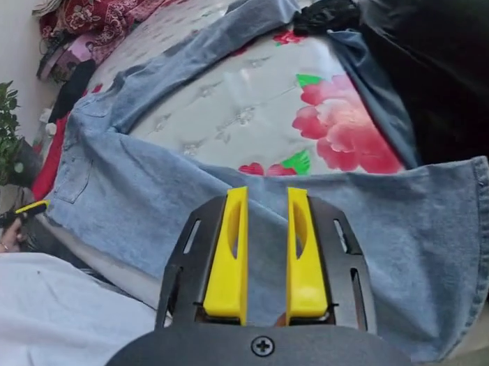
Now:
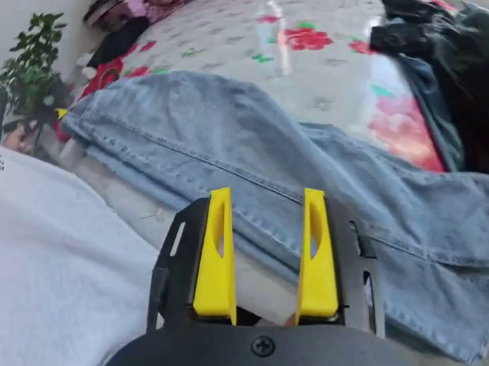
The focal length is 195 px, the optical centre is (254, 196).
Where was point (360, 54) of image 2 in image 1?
[286, 45]
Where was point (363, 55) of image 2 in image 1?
[289, 45]
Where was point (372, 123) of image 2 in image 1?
[298, 120]
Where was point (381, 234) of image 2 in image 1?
hidden
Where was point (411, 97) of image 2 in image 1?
[343, 75]
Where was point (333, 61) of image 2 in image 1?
[256, 62]
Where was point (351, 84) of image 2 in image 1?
[275, 81]
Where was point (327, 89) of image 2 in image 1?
[249, 96]
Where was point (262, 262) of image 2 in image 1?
hidden
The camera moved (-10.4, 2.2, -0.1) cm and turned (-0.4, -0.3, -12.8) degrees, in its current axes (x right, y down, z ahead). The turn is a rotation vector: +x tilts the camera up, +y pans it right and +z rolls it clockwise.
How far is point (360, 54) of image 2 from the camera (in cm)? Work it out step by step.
Same point in image 1: (286, 45)
Lens distortion: too large to triangulate
Depth ≈ 34.3 cm
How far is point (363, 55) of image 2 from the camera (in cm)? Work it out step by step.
Same point in image 1: (289, 45)
Lens distortion: too large to triangulate
Depth ≈ 34.1 cm
